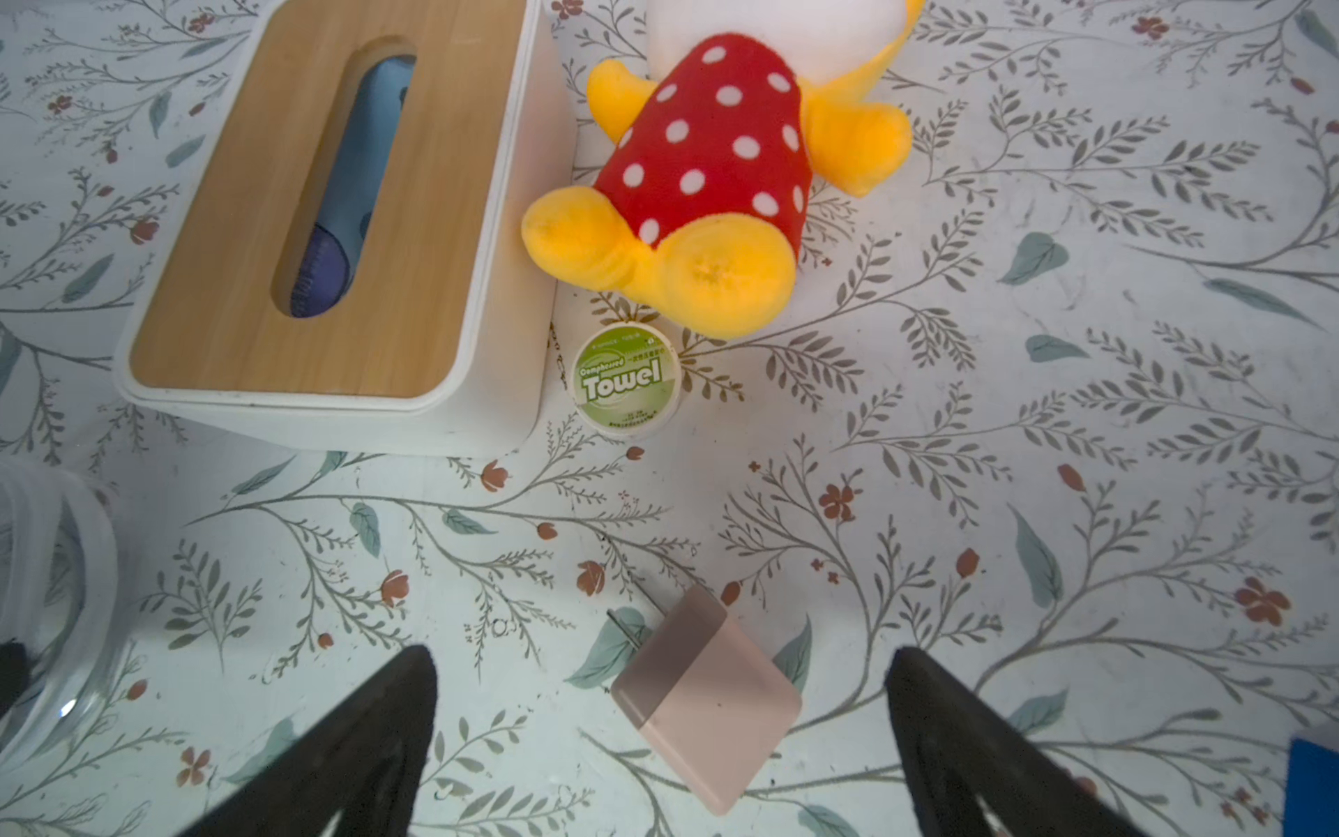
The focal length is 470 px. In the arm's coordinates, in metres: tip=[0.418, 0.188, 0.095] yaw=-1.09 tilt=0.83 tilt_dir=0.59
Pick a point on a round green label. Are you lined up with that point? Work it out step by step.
Round green label: pixel (625, 381)
Where the gripper would land if lowered straight down: (685, 651)
Offset right in the picture ≈ -0.025 m
Offset up in the picture ≈ 0.091 m
Picture right, in the arm's axes = (cos(yaw), sin(yaw)) = (cos(-1.09), sin(-1.09)) = (0.462, -0.887)
Picture up, in the arm's axes = (-sin(yaw), cos(yaw)) = (0.887, 0.462)
Move = offset right × picture right + offset up × picture up = -0.025 × (0.462, -0.887) + 0.091 × (0.887, 0.462) = (0.069, 0.064) m
Goal = tip + move = (0.418, 0.188) + (0.069, 0.064) = (0.487, 0.252) m
Distance to move = √(0.069² + 0.064²) = 0.094 m
Lined up (within 0.02 m)? 0.094 ≥ 0.02, so no
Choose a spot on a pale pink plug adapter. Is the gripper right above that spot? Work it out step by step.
Pale pink plug adapter: pixel (708, 702)
Where the gripper would land if lowered straight down: (685, 651)
Offset right in the picture ≈ 0.007 m
Offset up in the picture ≈ -0.013 m
Picture right, in the arm's axes = (cos(yaw), sin(yaw)) = (cos(-1.09), sin(-1.09)) = (0.462, -0.887)
Picture up, in the arm's axes = (-sin(yaw), cos(yaw)) = (0.887, 0.462)
Move = offset right × picture right + offset up × picture up = 0.007 × (0.462, -0.887) + (-0.013) × (0.887, 0.462) = (-0.008, -0.012) m
Goal = tip + move = (0.418, 0.188) + (-0.008, -0.012) = (0.410, 0.176) m
Distance to move = √((-0.008)² + (-0.012)²) = 0.014 m
Lined up (within 0.02 m)? 0.014 < 0.02, so yes
